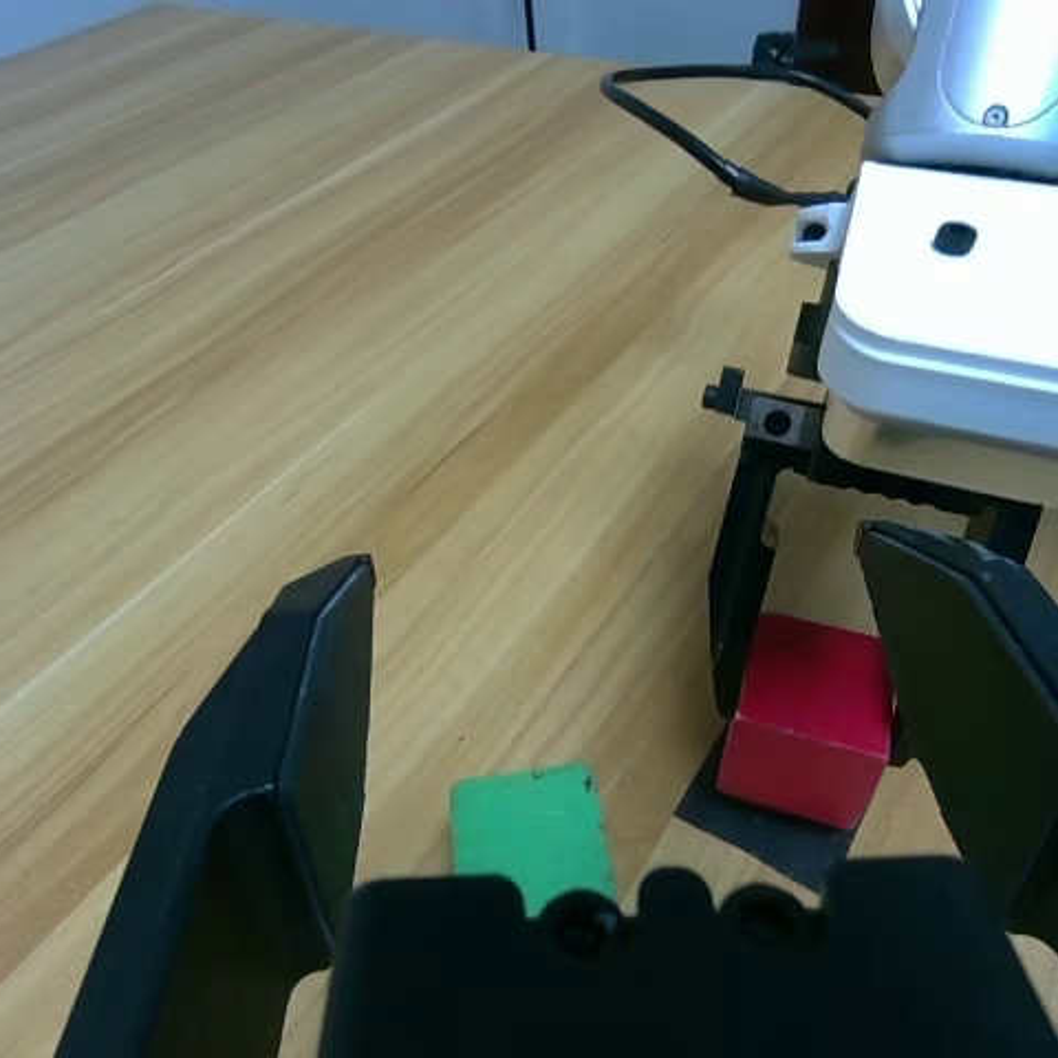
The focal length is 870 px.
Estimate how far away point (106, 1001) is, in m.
0.063
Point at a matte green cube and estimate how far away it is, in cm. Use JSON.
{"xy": [534, 834], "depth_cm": 23.0}
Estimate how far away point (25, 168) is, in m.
0.619
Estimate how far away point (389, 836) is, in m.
0.266
